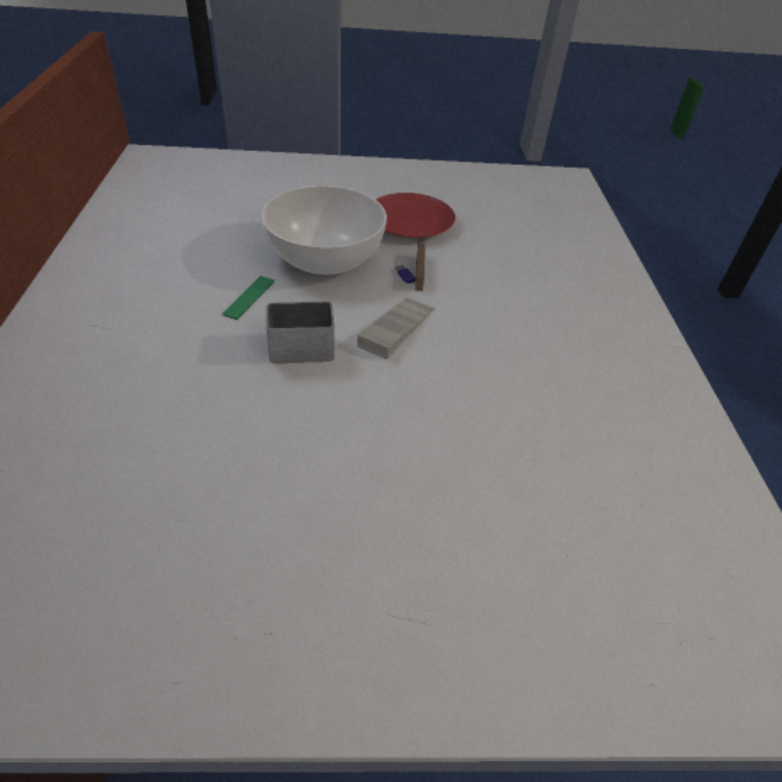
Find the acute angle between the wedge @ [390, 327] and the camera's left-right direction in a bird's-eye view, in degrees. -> 59
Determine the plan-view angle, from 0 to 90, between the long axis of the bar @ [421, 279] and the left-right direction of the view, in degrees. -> 87
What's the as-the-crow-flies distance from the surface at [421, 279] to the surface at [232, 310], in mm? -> 252
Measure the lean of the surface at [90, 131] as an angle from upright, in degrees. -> 0
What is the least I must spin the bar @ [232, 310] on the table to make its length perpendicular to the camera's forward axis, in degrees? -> 68
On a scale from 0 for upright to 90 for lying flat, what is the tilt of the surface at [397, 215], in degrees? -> 90
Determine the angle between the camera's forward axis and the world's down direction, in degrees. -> 46
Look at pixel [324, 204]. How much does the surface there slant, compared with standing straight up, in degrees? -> 20
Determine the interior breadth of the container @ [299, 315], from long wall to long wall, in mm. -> 46
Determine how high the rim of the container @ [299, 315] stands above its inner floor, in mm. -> 48
